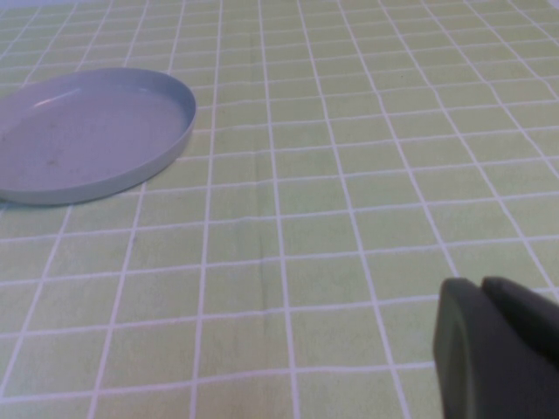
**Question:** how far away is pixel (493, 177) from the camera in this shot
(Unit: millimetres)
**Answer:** 382 mm

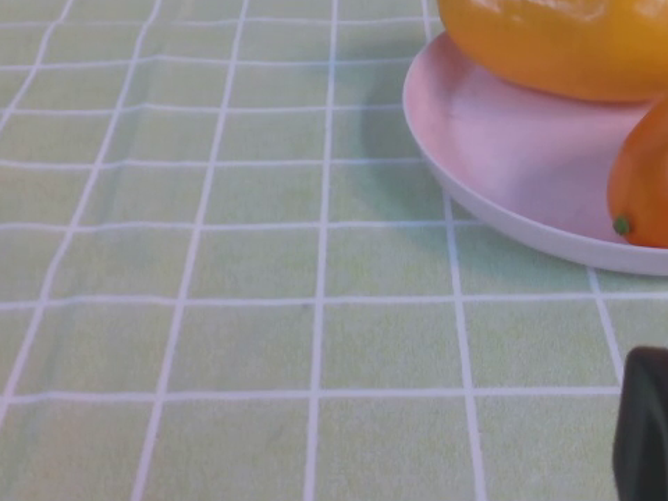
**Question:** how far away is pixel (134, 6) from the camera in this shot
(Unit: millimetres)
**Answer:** 466 mm

